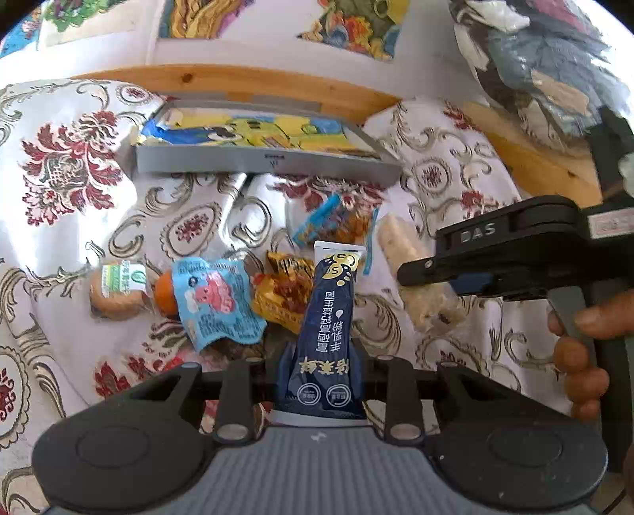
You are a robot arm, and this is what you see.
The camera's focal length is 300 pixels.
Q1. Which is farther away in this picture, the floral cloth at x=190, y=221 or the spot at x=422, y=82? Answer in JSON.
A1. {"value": "spot at x=422, y=82"}

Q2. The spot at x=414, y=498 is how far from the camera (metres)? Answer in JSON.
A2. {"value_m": 0.039}

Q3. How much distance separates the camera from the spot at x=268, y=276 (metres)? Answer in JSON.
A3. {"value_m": 0.254}

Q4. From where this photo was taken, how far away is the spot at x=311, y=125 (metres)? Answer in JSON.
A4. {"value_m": 0.528}

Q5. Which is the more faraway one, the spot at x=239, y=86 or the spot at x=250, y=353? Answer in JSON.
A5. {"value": "spot at x=239, y=86"}

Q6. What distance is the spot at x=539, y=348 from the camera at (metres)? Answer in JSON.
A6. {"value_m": 0.223}

